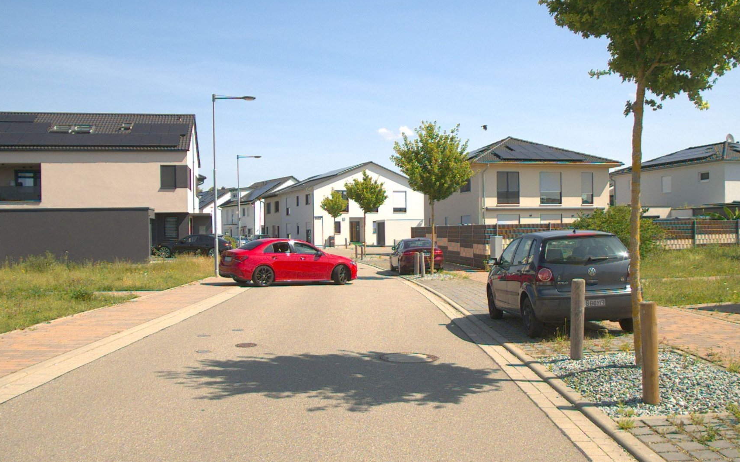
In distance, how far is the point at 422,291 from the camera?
19556 millimetres

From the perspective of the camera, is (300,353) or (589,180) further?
(589,180)

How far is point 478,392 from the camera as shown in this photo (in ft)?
22.1

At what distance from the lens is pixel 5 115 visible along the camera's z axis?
4540 cm

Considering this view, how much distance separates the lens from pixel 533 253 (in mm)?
9853

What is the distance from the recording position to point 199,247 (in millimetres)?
41498

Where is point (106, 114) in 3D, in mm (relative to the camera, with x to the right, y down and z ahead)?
(-17710, -7461, 46795)

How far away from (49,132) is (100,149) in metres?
4.11

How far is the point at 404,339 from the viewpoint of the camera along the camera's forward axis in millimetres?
10161

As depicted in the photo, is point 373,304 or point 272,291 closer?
point 373,304

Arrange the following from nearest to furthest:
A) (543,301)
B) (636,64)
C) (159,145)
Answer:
(636,64) → (543,301) → (159,145)

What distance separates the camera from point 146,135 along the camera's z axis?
1736 inches

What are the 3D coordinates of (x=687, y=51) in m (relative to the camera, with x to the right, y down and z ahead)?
(2.95, -1.59, 6.48)

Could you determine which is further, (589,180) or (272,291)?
(589,180)

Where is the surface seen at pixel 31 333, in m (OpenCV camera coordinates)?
(-5.03, 1.45, 10.36)

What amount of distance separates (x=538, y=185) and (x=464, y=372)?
135 feet

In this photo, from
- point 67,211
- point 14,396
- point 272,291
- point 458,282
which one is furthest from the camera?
point 67,211

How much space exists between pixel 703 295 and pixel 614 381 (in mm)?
8252

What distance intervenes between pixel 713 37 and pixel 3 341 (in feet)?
30.4

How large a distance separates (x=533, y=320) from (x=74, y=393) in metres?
6.14

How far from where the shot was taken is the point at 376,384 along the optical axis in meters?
7.17

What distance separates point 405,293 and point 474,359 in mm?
10422

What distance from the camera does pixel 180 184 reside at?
42.9 meters
